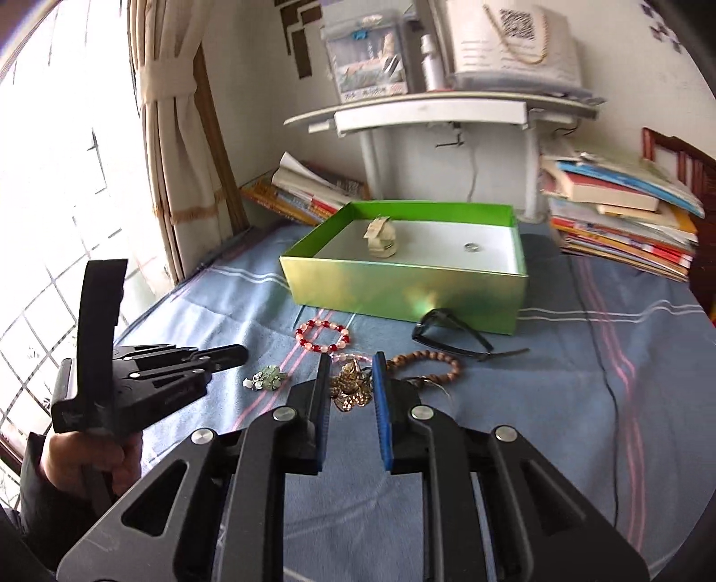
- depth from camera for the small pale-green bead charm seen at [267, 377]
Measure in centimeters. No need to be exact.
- About 26 centimeters
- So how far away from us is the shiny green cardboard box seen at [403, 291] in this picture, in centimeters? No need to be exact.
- About 28 centimeters
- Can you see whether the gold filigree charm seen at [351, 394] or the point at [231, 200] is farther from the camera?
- The point at [231, 200]
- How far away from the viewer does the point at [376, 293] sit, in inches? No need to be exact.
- About 12 inches
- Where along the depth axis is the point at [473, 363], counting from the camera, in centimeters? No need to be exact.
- About 24 centimeters
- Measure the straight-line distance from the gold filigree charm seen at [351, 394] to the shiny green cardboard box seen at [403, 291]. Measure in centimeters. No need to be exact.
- About 17 centimeters
